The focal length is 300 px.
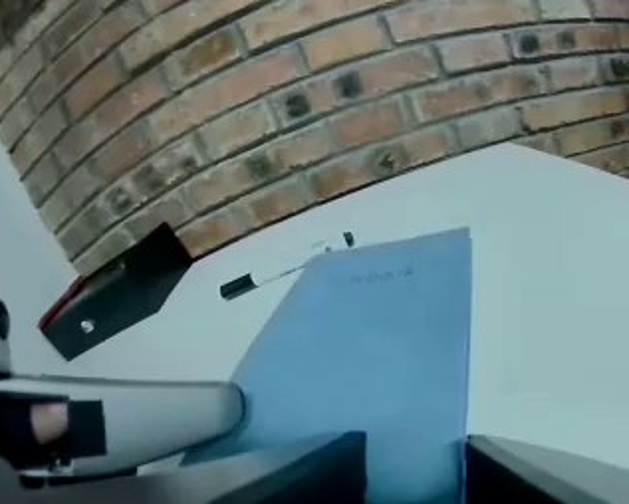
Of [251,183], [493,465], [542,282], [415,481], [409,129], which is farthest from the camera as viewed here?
[251,183]

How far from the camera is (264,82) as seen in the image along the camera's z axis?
1.372 feet

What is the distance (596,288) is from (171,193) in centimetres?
54.5

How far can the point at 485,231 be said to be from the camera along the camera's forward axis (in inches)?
8.37

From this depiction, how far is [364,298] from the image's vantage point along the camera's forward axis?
0.18 metres

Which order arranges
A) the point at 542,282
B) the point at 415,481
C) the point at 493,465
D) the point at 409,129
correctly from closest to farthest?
the point at 493,465 → the point at 415,481 → the point at 542,282 → the point at 409,129

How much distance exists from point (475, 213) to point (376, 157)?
237 mm

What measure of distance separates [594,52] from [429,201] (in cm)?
44.3

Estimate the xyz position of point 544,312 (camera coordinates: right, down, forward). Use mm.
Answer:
(117, 30, 121)

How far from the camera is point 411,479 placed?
9.6cm

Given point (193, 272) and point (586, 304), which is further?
point (193, 272)

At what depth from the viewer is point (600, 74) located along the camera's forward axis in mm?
333

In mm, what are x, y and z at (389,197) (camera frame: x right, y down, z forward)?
(93, -71, 375)

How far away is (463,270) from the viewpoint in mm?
171

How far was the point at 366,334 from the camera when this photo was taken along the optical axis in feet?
0.52

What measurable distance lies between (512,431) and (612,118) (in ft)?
2.06

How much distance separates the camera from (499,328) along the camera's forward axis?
129mm

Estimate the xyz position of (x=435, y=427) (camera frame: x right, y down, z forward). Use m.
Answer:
(0.047, 0.075, 0.106)

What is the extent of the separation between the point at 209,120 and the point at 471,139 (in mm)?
394

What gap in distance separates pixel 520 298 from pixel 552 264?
3.8 cm

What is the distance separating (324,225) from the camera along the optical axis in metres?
0.39

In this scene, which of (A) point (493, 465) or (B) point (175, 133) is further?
(B) point (175, 133)
